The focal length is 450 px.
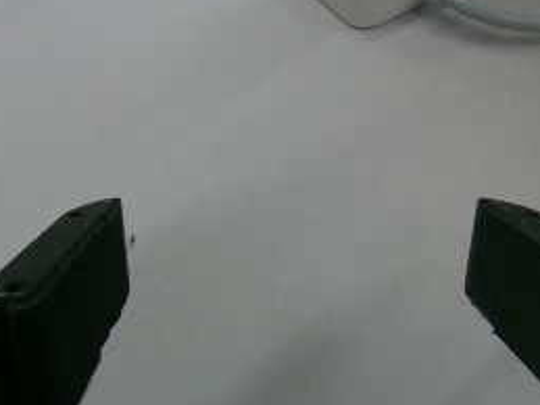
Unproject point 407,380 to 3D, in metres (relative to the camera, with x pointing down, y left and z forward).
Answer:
(0.053, -0.041, 0.136)

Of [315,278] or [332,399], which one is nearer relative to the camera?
[332,399]

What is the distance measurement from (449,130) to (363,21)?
7.5cm

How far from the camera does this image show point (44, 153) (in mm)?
211

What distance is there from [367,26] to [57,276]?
19.9 centimetres

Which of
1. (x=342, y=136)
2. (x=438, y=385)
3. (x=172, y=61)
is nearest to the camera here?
(x=438, y=385)

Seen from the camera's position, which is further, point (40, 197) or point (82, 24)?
point (82, 24)

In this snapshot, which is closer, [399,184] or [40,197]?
[399,184]

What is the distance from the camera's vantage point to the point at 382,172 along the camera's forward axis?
178 millimetres

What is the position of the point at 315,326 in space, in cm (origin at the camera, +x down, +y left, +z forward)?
(4.0, -1.5, 14.8)

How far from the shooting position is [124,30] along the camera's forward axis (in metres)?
0.258

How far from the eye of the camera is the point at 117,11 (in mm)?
270

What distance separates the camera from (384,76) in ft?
0.677

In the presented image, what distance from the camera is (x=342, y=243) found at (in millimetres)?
164

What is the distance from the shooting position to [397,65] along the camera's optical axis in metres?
0.209

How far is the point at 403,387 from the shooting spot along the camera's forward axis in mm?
135

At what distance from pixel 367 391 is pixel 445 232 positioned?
6.1 cm

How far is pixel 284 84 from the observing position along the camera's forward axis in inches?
8.38

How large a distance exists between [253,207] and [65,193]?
8.5 cm

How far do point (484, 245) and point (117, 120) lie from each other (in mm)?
177

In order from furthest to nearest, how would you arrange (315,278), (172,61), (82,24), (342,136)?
(82,24)
(172,61)
(342,136)
(315,278)

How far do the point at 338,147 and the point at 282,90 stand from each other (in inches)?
1.71

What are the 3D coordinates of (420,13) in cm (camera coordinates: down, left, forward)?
(-9.5, -7.6, 22.7)
